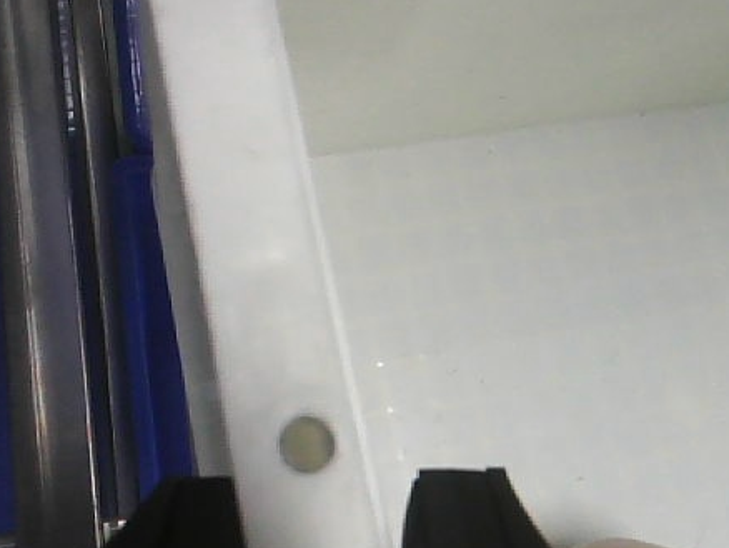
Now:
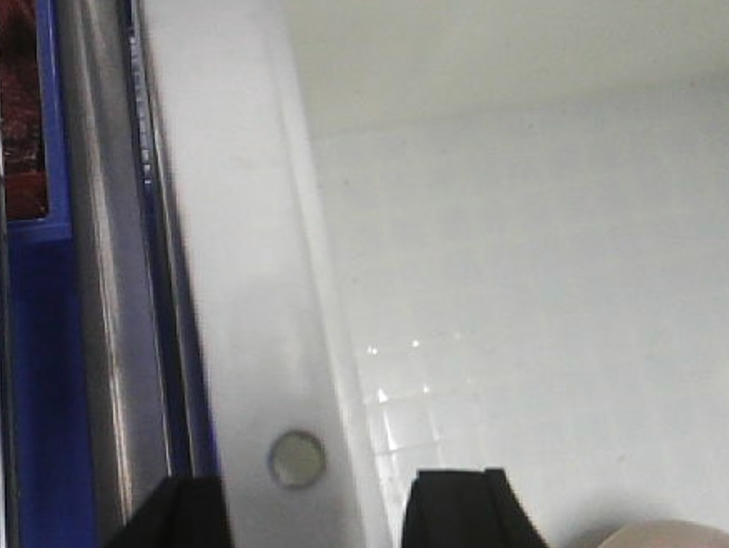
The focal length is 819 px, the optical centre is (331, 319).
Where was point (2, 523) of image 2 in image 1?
out of view
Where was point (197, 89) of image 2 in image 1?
moved
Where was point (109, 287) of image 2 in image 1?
[28, 219]
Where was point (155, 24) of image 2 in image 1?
moved
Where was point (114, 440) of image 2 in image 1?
[30, 369]
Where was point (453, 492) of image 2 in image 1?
on the gripper
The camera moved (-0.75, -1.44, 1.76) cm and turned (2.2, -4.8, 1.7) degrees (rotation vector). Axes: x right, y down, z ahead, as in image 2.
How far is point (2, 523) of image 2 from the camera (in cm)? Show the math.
Match in image 1: out of view, so can't triangulate
Depth ≈ 40.8 cm
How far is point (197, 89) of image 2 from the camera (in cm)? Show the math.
Match in image 1: it moved, so can't triangulate
Depth ≈ 8.9 cm
